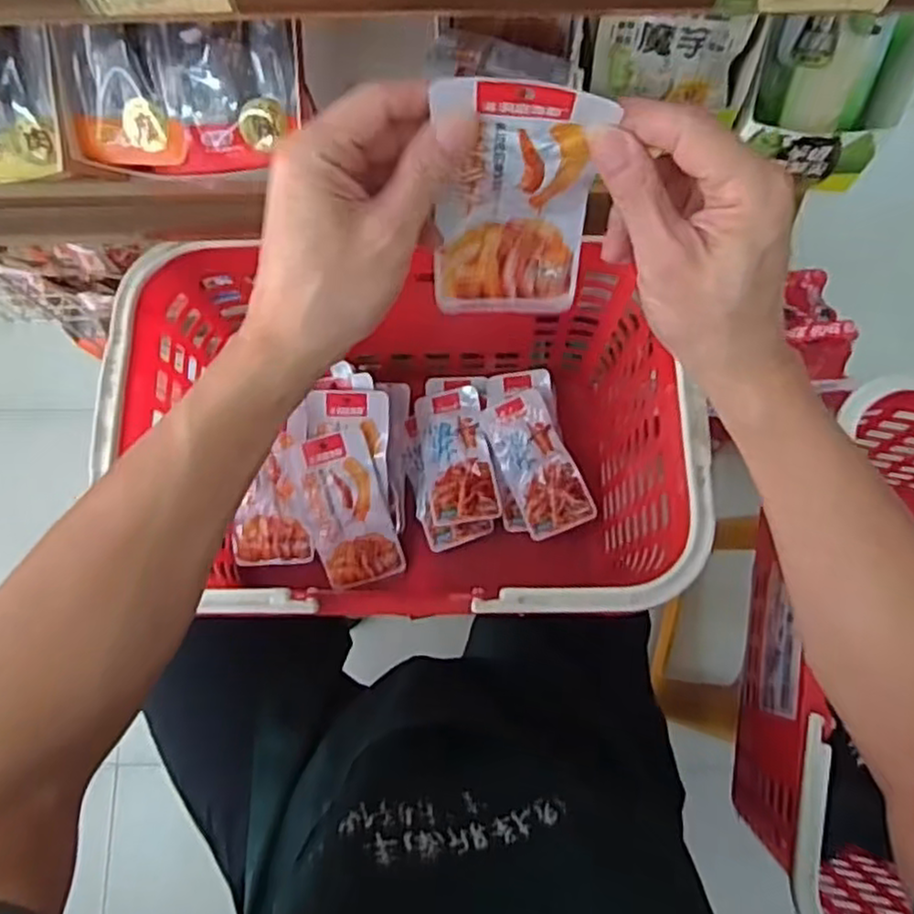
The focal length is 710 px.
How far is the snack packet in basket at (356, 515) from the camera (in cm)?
70.0
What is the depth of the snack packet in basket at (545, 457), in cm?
72.0
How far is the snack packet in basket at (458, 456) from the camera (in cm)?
73.7
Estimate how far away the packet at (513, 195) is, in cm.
35.0
